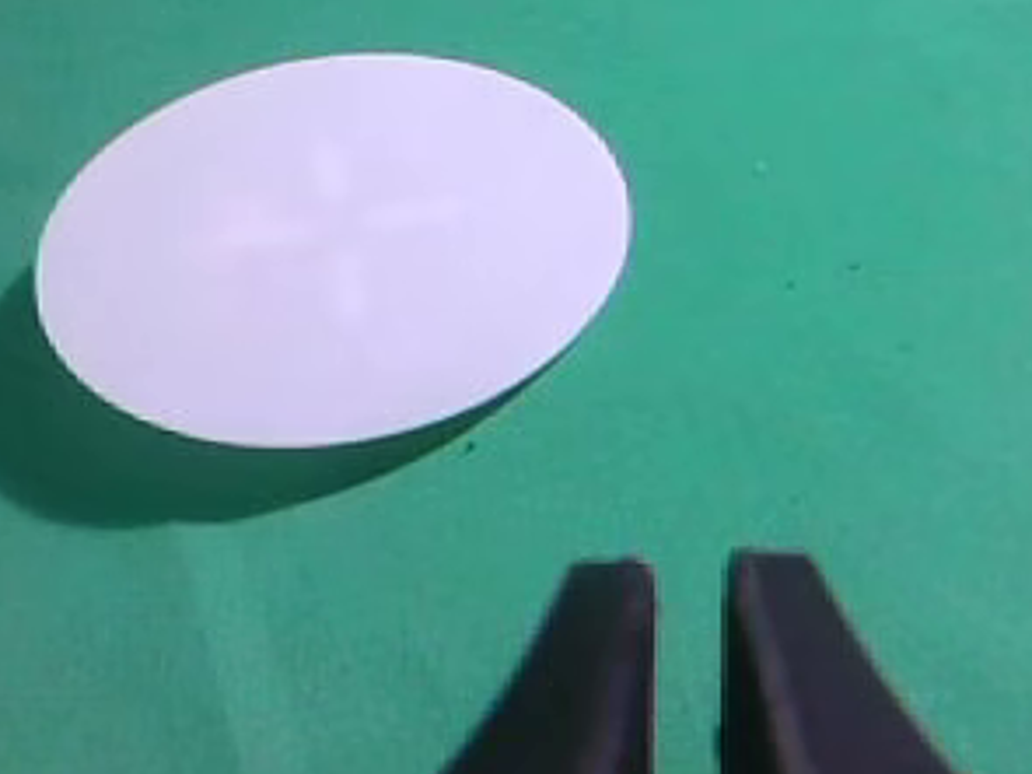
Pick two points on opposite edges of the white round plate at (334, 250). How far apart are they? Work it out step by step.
True span ≈ 12.0 cm
Edges: (40, 252), (624, 252)
Span in the image = 624 - 40 = 584 px
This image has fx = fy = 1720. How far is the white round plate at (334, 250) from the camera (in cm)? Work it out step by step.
Distance = focal length · true span / span in the image = 1720 · 12.0 / 584 = 35.3 cm
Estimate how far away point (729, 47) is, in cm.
39.3
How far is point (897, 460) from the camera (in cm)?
29.3
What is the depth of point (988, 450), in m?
0.29
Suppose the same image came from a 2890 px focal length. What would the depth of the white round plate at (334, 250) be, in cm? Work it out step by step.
Distance = focal length · true span / span in the image = 2890 · 12.0 / 584 = 59.4 cm
